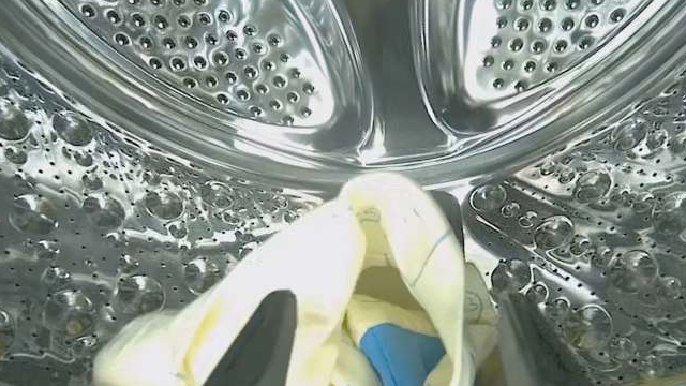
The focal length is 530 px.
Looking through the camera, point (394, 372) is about 189 mm away.
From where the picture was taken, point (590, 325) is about 277 mm away.
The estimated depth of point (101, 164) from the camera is 368 mm.
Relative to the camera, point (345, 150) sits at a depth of 439 mm.
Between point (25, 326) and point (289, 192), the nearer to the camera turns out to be point (25, 326).
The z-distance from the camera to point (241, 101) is 427 mm.
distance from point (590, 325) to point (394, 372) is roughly 148 mm
